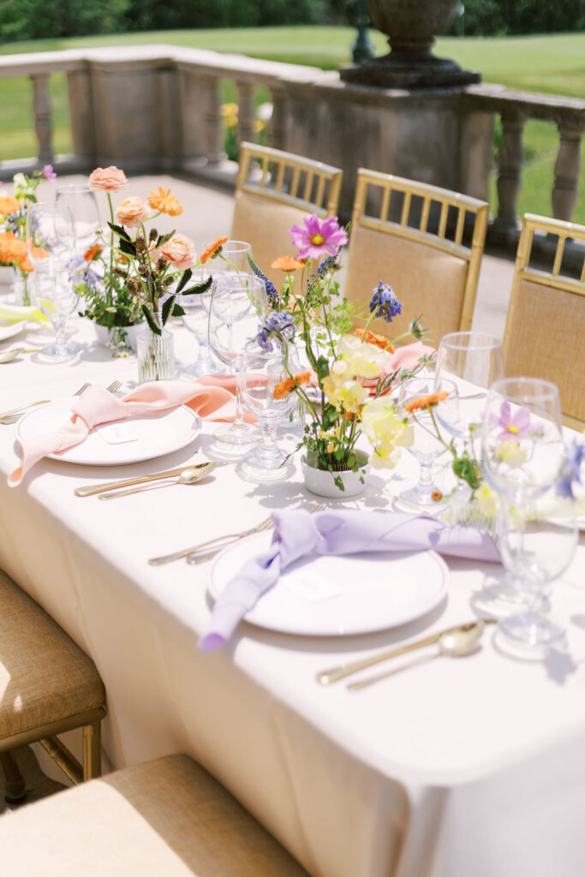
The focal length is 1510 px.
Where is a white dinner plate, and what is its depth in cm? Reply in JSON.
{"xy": [338, 589], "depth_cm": 169.2}
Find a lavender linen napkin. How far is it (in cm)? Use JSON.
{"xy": [336, 540], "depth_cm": 177.4}
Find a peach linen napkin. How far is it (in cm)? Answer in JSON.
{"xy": [134, 402], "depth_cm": 219.7}
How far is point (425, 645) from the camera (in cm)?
161.3
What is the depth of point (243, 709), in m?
1.620
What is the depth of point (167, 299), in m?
2.297
